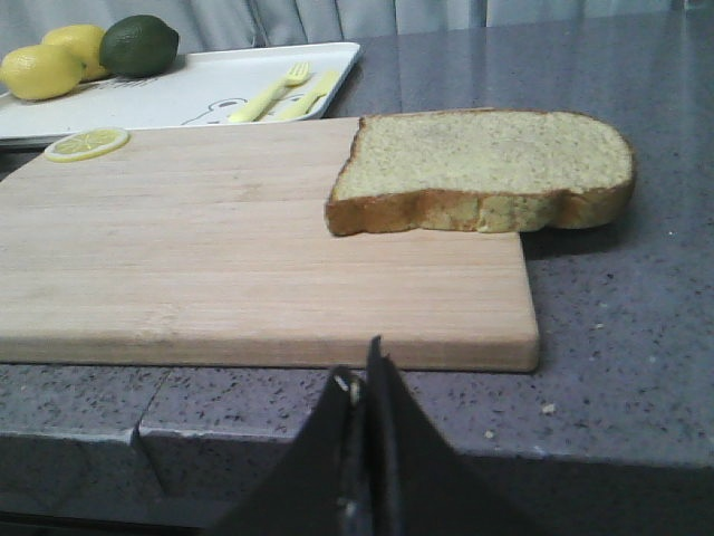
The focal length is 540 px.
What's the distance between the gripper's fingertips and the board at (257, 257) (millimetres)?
Something like 142mm.
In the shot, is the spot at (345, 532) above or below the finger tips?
The spot at (345, 532) appears below the finger tips in the shot.
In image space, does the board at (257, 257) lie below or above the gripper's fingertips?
In the image, the board at (257, 257) is above the gripper's fingertips.
